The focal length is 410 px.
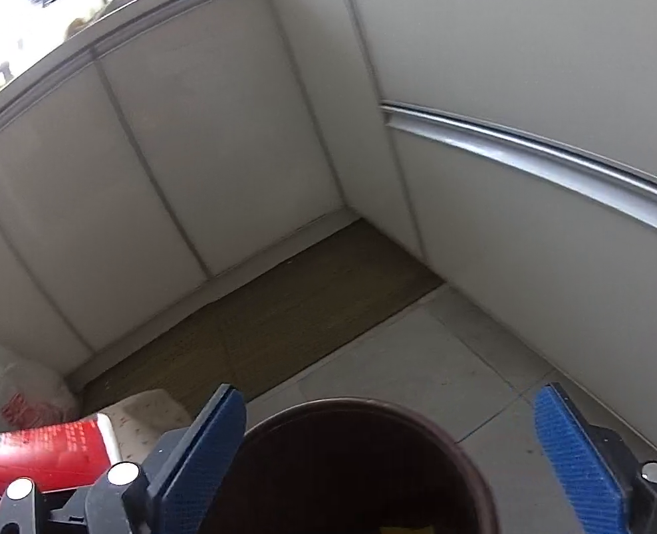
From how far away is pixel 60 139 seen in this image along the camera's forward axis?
744 mm

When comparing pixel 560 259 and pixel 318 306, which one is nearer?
pixel 560 259

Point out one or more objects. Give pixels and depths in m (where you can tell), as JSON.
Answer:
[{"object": "red tub", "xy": [40, 467]}, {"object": "brown mat", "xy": [273, 327], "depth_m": 0.927}]

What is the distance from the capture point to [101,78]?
727mm

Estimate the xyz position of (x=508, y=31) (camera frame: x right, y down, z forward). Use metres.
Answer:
(0.143, -0.202, 0.280)

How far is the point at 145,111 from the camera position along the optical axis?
80.2cm

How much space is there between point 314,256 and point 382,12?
0.715 meters

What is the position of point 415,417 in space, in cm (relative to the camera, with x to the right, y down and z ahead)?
(6.5, 11.7, 29.8)

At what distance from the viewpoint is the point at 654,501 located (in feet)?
0.155

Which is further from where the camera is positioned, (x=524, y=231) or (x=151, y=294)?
(x=151, y=294)

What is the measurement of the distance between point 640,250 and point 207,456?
1.084 ft

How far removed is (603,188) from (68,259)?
1041 millimetres

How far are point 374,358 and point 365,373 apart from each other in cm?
3.6

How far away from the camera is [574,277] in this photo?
36.2 cm

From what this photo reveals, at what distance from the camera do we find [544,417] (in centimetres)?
9.2

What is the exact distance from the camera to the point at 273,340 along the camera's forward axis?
89.2 centimetres

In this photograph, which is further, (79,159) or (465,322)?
(79,159)

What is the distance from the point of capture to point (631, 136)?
0.719ft
